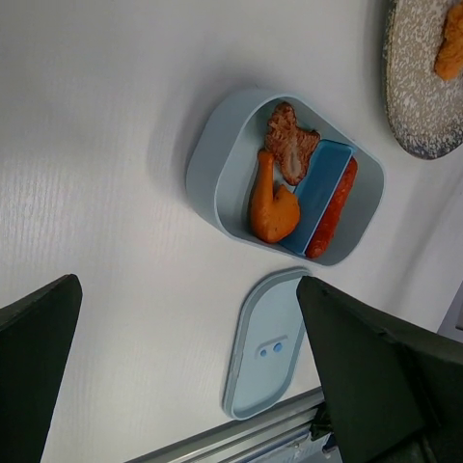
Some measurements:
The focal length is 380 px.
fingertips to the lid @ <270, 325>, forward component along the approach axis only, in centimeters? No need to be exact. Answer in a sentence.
In the pointing direction, the distance still to close between the jaws and the lid @ <270, 325> is 10 cm.
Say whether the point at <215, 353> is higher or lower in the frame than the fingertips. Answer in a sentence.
In the frame, the point at <215, 353> appears lower than the fingertips.
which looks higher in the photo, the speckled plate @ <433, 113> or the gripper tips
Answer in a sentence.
In the photo, the speckled plate @ <433, 113> appears higher than the gripper tips.
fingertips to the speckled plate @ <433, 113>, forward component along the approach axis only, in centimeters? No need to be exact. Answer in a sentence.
In the pointing direction, the distance still to close between the jaws and the speckled plate @ <433, 113> is 27 cm.
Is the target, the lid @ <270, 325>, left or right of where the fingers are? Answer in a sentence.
In this image, the lid @ <270, 325> sits on the gripper's right.
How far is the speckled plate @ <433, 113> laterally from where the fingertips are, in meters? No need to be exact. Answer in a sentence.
The side offset from the fingertips to the speckled plate @ <433, 113> works out to 0.25 m to the right.
